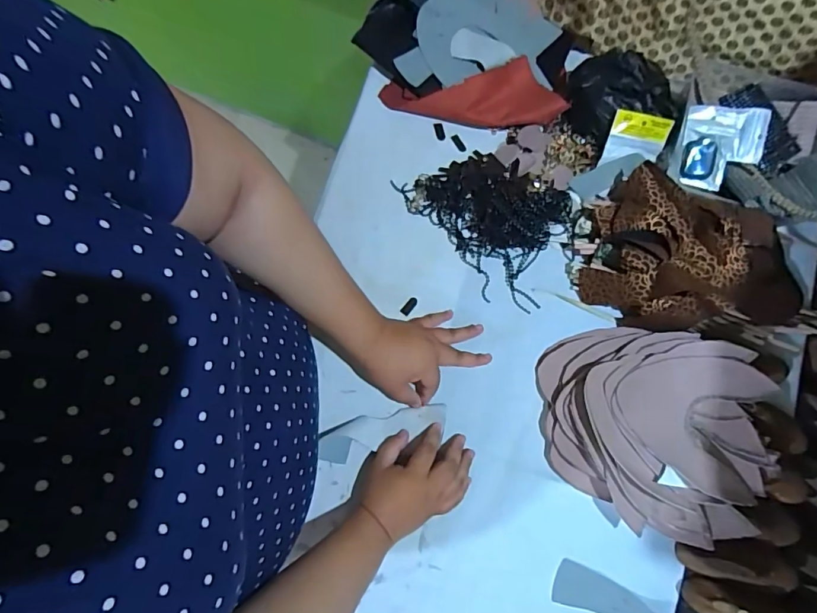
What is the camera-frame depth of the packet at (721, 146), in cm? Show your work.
Edge pixels: (674, 148), (764, 148)
Physical size across the view ≈ 12.1 cm
Size in pixels = 764 − 674 = 90 px
Focal length ≈ 460 px
Distance = focal length × physical size ÷ size in pixels = 460 × 12.1 ÷ 90 = 61.8 cm
